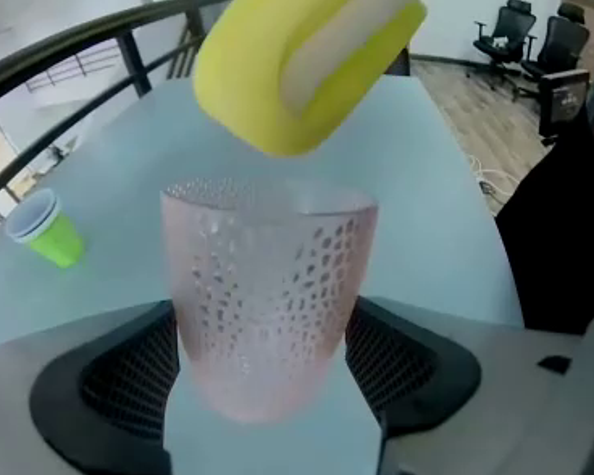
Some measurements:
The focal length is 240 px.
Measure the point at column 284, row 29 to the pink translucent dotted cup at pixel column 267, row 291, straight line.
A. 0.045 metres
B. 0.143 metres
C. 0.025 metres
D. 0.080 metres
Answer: D
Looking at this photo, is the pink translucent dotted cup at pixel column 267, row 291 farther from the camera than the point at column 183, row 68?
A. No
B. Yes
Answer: A
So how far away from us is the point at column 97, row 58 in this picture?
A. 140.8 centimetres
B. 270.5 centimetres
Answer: B
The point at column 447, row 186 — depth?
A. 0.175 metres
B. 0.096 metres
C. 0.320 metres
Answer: C
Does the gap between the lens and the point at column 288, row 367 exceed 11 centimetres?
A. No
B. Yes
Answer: A
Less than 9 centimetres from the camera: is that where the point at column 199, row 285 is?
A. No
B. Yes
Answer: B
